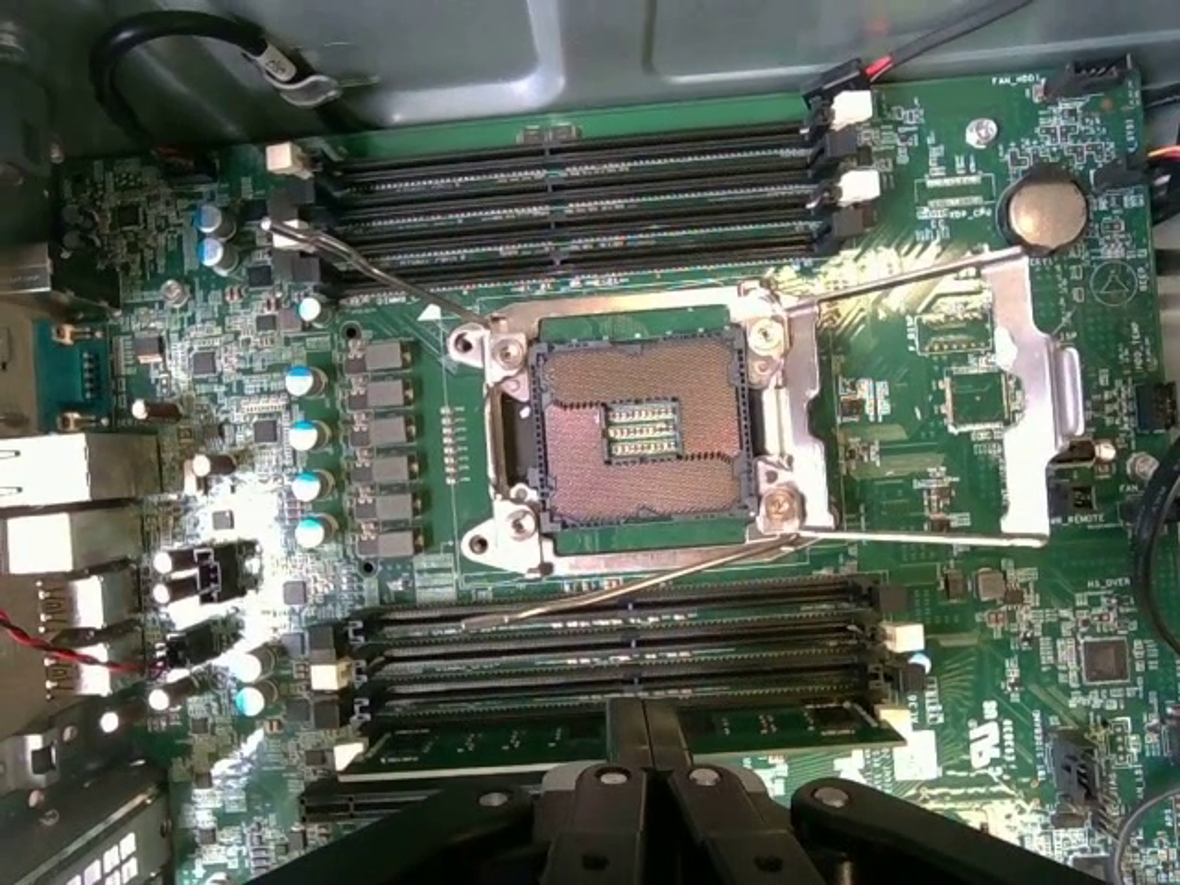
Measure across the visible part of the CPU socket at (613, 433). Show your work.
Real size ≈ 8.4 cm
Edges: (488, 443), (806, 419)
Size in pixels = √((806 - 488)² + (443 - 419)²) = 319 px
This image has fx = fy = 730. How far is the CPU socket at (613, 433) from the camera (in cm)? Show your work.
Depth = focal length · real size / size in pixels = 730 · 8.4 / 319 = 19.2 cm
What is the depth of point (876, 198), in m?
0.198
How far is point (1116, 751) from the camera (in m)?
0.195
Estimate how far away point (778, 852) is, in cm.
8.6
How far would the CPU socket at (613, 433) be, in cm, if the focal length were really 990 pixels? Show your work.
Depth = focal length · real size / size in pixels = 990 · 8.4 / 319 = 26.1 cm
